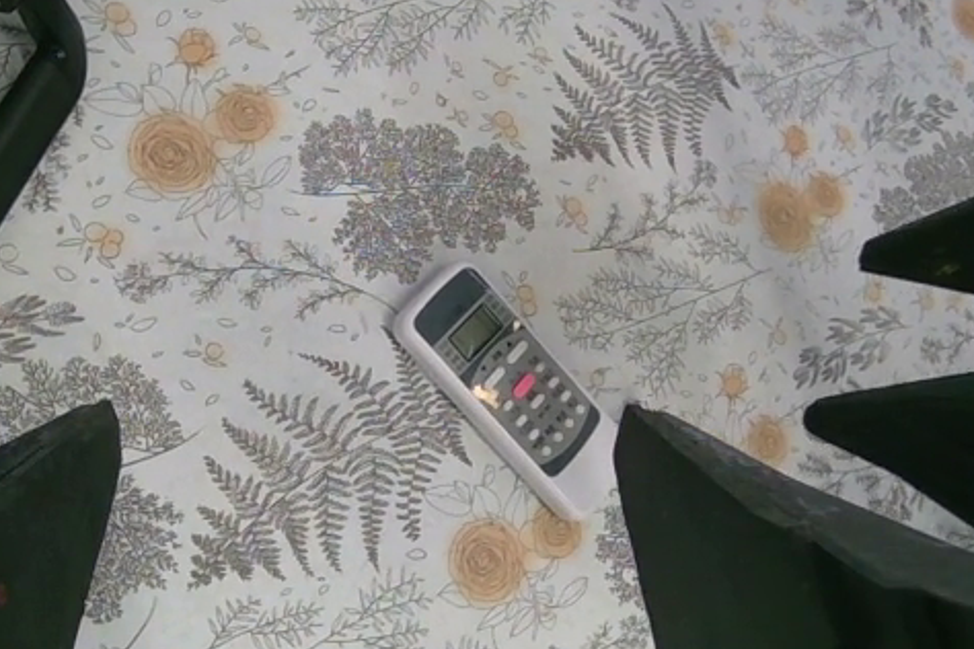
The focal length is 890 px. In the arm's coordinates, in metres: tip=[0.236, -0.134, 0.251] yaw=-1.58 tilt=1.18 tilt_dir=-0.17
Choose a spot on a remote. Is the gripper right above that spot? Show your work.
Remote: at (494, 370)
Where the gripper would land: (160, 513)
Offset right in the picture ≈ 0.146 m
Offset up in the picture ≈ 0.068 m
Picture right, in the arm's axes = (cos(yaw), sin(yaw)) = (cos(-1.58), sin(-1.58)) = (-0.009, -1.000)
Picture up, in the arm's axes = (-sin(yaw), cos(yaw)) = (1.000, -0.009)
Move = offset right × picture right + offset up × picture up = 0.146 × (-0.009, -1.000) + 0.068 × (1.000, -0.009) = (0.067, -0.147) m
Goal = tip + move = (0.236, -0.134) + (0.067, -0.147) = (0.303, -0.281) m
Length of the move = √(0.067² + (-0.147)²) = 0.162 m
Lined up (within 0.02 m)? 0.162 ≥ 0.02, so no
